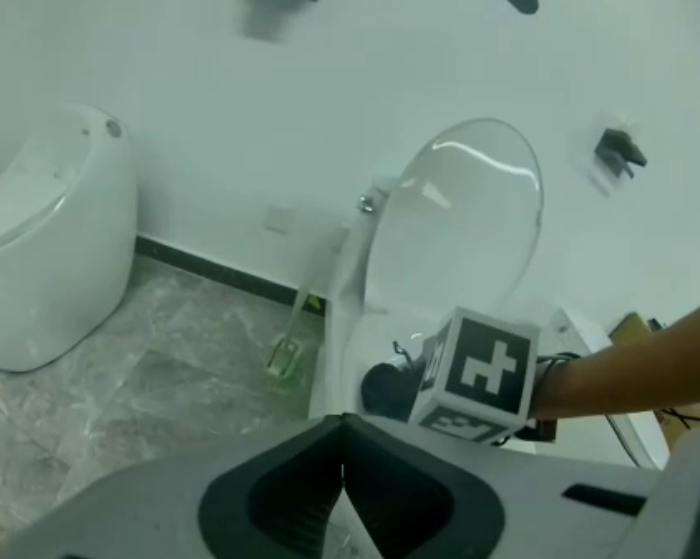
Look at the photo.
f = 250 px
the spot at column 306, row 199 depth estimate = 781 millimeters
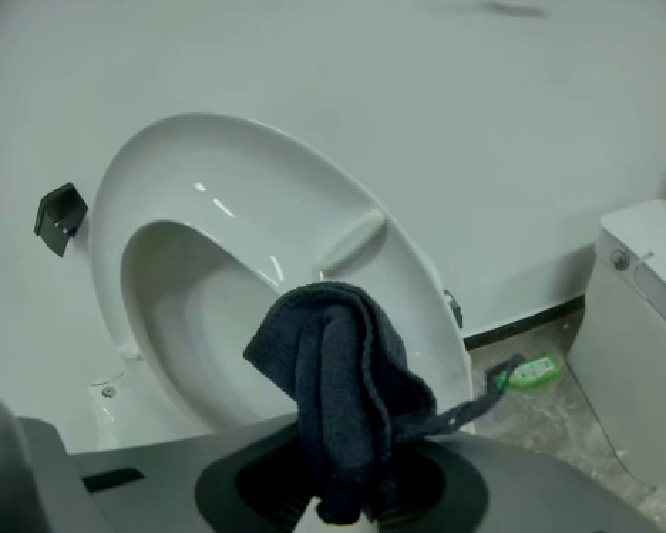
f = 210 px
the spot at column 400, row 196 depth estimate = 426 millimeters
